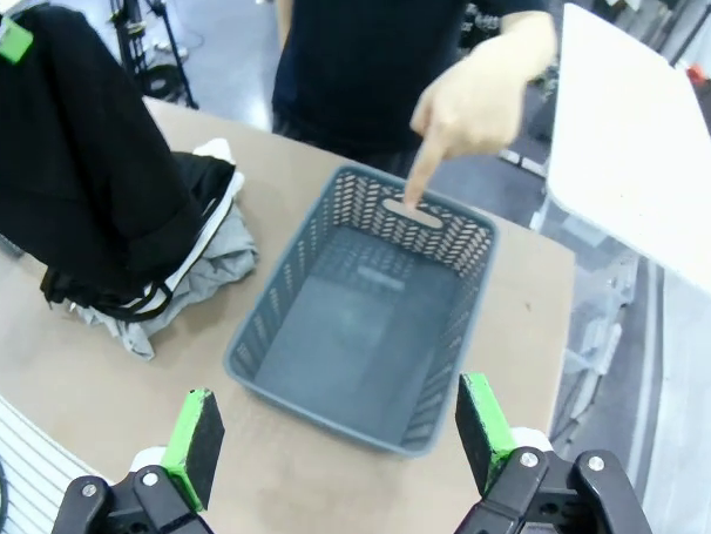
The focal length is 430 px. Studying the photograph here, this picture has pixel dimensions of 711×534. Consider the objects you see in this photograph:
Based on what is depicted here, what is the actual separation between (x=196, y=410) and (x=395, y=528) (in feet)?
1.42

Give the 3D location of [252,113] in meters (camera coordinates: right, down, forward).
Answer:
(-0.508, -0.765, 1.987)

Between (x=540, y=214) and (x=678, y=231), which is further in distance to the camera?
(x=540, y=214)

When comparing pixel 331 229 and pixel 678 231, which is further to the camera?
pixel 678 231

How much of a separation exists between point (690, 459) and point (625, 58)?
1450mm

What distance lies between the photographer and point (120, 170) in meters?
0.30

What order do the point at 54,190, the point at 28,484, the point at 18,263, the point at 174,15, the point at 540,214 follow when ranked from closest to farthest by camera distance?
the point at 54,190
the point at 28,484
the point at 18,263
the point at 540,214
the point at 174,15

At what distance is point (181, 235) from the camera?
1.217ft

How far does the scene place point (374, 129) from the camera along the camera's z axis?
0.81 m

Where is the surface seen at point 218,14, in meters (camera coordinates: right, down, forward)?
(-0.926, -1.723, 2.445)

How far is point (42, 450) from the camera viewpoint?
16.48 inches

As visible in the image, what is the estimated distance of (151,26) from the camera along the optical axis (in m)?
2.29

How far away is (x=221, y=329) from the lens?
1.772ft

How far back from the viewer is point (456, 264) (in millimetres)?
601

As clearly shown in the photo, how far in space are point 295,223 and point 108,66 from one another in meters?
0.39

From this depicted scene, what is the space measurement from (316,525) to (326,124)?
2.304 feet

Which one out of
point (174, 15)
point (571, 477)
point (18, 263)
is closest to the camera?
point (571, 477)

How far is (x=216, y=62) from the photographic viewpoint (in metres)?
2.17

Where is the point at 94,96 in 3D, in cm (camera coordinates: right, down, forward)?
(-19.8, -13.1, 26.3)

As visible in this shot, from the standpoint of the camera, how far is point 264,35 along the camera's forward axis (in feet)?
7.69

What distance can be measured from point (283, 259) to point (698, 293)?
1.87m

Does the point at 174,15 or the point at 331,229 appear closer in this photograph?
the point at 331,229

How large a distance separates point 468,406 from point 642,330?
6.591 feet
